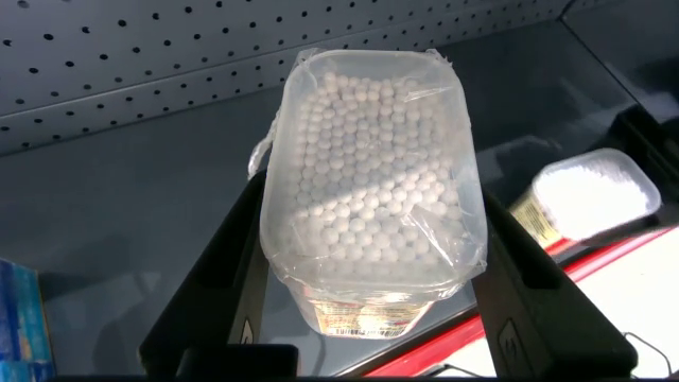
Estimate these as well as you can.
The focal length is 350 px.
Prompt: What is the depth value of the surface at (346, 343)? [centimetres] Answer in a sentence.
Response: The camera is 28.5 cm from the surface at (346, 343).

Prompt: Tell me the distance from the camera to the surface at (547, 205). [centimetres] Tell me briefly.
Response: 29.0 cm or so.

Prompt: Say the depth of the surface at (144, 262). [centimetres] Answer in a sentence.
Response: It's 29.5 cm away.

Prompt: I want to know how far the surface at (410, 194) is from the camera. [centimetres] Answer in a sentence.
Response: I'd estimate 10.6 cm.

